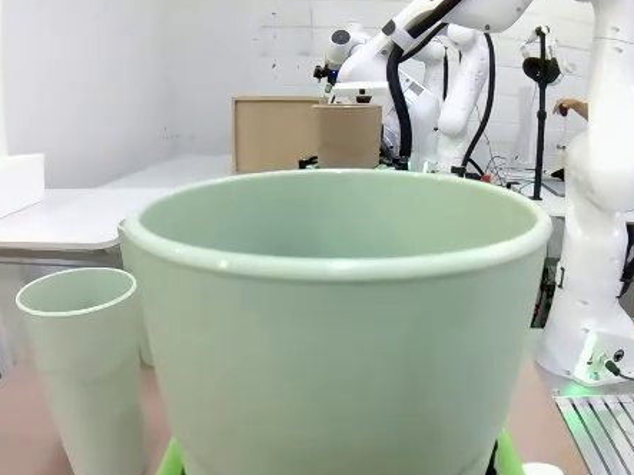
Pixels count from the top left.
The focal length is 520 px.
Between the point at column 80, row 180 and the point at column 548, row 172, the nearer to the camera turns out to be the point at column 80, row 180.
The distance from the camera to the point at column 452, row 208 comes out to 0.12 metres.
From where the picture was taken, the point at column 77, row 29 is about 2.14 metres away.
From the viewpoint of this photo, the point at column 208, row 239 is 0.12 metres away.
